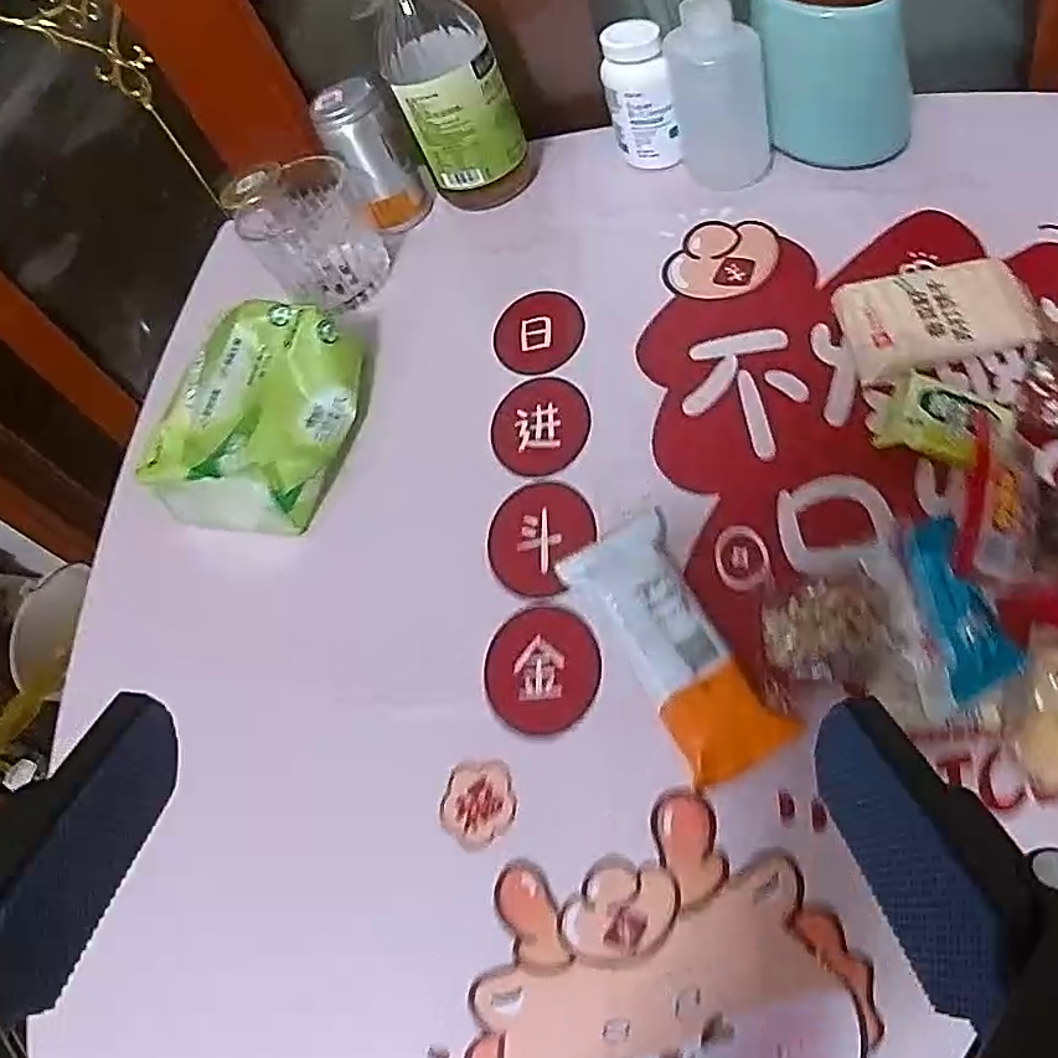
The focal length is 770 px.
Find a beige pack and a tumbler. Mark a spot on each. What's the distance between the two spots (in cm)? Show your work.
Beige pack: pixel (940, 316), depth ≈ 35.3 cm
Tumbler: pixel (308, 236), depth ≈ 48.7 cm
Gap in the image plane ≈ 37.2 cm
Depth gap = 48.7 − 35.3 = 13.4 cm
Distance = √(gap in the image plane² + depth gap²) = √(37.2² + 13.4²) = 39.5 cm
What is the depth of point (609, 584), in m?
0.338
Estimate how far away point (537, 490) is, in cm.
39.4
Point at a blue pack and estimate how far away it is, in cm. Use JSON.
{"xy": [965, 626], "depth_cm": 26.3}
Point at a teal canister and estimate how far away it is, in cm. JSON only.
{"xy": [829, 56], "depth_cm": 37.3}
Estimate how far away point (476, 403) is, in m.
0.435
